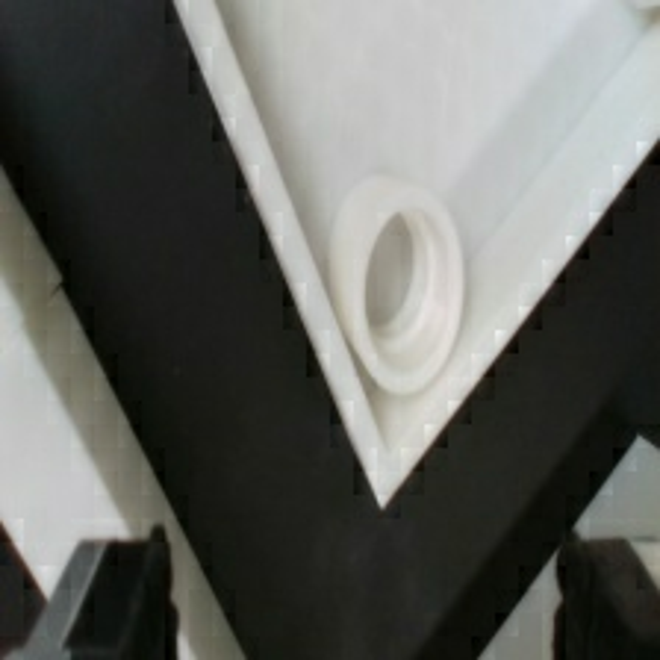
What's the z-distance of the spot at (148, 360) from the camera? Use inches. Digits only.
5.3

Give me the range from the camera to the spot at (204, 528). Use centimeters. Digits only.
14.6

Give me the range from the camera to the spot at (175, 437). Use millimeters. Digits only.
140

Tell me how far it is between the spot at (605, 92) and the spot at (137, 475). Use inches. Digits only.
6.3

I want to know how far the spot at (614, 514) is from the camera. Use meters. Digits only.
0.186

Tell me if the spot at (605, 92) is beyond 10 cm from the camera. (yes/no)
Yes.

